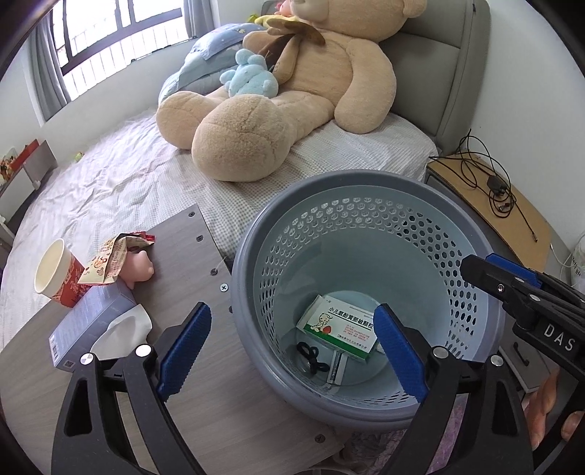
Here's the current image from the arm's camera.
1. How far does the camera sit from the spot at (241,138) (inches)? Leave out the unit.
12.4
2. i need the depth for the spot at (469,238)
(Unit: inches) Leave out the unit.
7.7
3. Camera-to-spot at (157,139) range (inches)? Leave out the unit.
27.3
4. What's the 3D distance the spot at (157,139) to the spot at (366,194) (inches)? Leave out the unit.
32.9
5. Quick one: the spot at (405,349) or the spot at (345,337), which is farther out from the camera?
spot at (345,337)
